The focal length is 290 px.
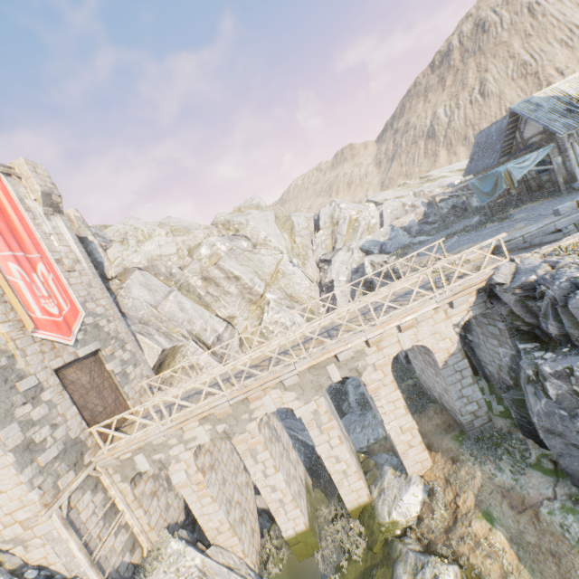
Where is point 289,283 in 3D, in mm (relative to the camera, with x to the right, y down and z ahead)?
(46, -594, 29250)

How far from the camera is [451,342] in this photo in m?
11.7

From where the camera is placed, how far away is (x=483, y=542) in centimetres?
912

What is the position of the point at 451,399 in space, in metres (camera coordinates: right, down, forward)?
(6.85, 4.64, 12.22)

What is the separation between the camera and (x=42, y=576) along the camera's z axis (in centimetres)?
956

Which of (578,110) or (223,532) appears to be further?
(578,110)

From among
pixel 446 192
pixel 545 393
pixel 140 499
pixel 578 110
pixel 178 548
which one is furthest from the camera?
pixel 446 192

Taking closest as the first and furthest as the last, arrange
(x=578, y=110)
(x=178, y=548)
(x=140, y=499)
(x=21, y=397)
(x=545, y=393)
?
(x=545, y=393) → (x=21, y=397) → (x=178, y=548) → (x=140, y=499) → (x=578, y=110)

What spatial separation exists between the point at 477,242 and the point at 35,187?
24546 millimetres

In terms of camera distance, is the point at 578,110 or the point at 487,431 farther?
the point at 578,110

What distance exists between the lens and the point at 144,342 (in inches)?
770

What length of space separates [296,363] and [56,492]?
9.46 m

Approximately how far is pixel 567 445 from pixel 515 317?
4082mm

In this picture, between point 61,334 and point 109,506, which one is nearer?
point 109,506

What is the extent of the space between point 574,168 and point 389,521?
21993 millimetres

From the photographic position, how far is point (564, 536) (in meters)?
8.28

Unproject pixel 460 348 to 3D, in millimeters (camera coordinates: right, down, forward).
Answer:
(6898, 2397, 11711)

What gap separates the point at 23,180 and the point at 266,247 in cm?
1961

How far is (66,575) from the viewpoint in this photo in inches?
387

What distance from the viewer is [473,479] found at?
10.7m

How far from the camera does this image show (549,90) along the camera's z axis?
61.5 feet

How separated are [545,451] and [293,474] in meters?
10.2

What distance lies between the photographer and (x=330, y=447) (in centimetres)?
1208
